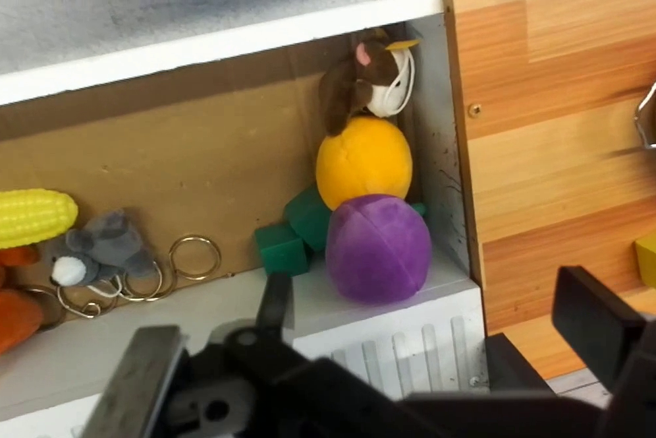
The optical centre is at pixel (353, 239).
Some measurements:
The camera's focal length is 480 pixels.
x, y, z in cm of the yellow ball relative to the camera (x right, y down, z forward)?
(0.8, -4.5, 30.0)
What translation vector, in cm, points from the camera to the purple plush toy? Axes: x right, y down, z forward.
(1.6, -0.2, 27.4)
